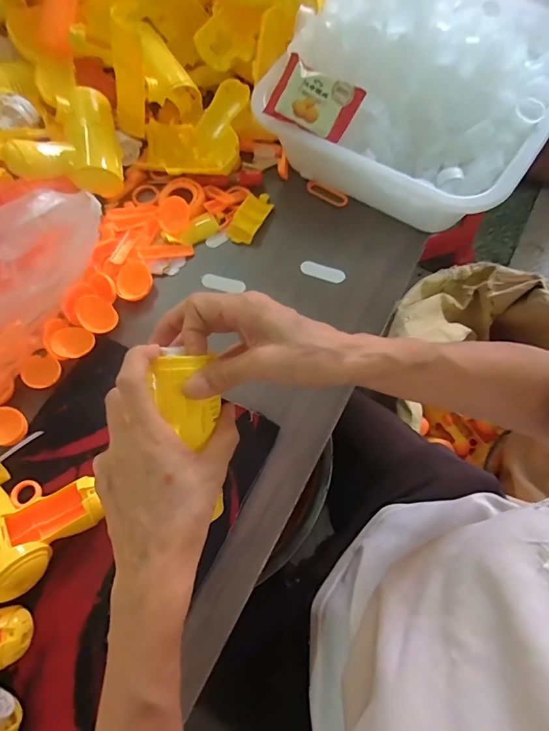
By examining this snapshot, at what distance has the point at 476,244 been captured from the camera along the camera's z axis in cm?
142.3

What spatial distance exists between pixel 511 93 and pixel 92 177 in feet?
1.477

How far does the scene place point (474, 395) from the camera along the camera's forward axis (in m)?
0.332

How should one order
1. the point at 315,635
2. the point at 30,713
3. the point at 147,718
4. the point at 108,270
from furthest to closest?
the point at 108,270
the point at 315,635
the point at 30,713
the point at 147,718

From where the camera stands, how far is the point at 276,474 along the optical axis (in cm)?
40.7

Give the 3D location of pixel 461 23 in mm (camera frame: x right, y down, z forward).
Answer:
(192, -352, 446)

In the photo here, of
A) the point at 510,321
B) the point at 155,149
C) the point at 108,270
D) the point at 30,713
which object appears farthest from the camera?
the point at 510,321

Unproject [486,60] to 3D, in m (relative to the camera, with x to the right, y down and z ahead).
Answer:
(0.216, -0.311, 0.442)

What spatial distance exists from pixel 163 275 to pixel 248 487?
0.850 feet

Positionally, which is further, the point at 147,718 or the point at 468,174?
the point at 468,174

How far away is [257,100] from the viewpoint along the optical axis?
475 millimetres

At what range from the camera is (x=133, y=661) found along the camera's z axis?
0.775 feet

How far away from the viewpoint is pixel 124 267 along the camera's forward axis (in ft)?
1.557

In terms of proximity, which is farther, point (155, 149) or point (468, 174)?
point (155, 149)

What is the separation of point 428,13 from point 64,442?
0.582 meters

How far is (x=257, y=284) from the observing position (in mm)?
498

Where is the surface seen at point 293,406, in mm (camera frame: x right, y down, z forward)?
(19, 40, 424)

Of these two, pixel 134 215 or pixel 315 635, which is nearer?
pixel 315 635

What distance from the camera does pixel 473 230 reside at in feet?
4.481

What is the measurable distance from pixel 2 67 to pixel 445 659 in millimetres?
709

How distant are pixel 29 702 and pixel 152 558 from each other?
0.219 m

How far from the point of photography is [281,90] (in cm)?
45.3

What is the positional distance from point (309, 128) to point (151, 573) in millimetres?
436
